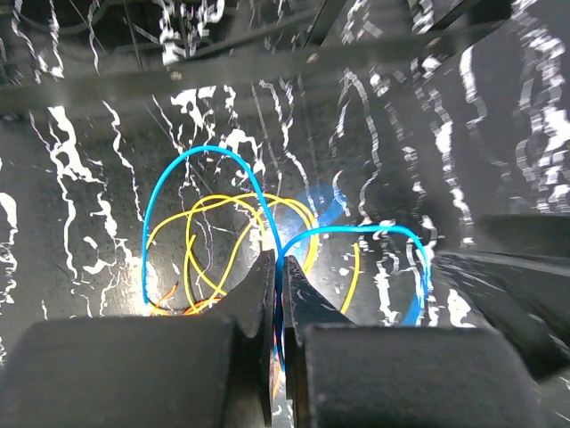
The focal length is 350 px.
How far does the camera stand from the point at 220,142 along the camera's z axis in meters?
0.288

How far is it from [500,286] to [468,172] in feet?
0.582

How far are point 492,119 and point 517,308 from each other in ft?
0.733

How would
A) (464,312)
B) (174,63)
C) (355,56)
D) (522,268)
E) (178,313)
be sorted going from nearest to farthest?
(522,268)
(174,63)
(355,56)
(178,313)
(464,312)

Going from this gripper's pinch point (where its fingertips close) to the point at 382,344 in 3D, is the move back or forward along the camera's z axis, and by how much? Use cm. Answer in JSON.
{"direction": "back", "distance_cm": 10.8}

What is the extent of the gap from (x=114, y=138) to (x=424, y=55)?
261 millimetres

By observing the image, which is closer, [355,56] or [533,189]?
[355,56]

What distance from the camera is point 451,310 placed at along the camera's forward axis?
1.067ft

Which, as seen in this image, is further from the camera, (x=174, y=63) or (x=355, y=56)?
(x=355, y=56)

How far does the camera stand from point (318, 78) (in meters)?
0.300

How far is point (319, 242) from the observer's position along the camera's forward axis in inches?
11.91

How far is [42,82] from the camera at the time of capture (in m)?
0.203

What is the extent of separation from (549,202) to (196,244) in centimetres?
34.2

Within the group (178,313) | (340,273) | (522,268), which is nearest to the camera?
(522,268)

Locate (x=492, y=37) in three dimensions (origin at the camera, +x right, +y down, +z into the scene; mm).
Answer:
(197, -171, 327)

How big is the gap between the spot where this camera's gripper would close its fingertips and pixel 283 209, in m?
0.150

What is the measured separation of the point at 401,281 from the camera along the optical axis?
1.037 ft

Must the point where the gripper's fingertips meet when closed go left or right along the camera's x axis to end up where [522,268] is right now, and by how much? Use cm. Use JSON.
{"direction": "right", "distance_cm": 11.8}

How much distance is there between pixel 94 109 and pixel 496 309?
0.308 meters

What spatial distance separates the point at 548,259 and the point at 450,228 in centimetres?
16.0

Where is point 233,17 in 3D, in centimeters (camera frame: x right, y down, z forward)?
(-4.4, -16.6, 28.7)

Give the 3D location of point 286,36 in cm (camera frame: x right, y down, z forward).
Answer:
(0.0, -15.0, 28.6)

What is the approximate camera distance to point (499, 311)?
181 millimetres

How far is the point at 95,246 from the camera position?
273 mm

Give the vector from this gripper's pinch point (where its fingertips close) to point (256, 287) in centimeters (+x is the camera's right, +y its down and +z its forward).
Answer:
(-0.7, 0.1, -4.7)

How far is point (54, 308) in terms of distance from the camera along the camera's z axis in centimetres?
26.9

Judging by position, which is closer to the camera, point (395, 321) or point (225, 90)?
point (225, 90)
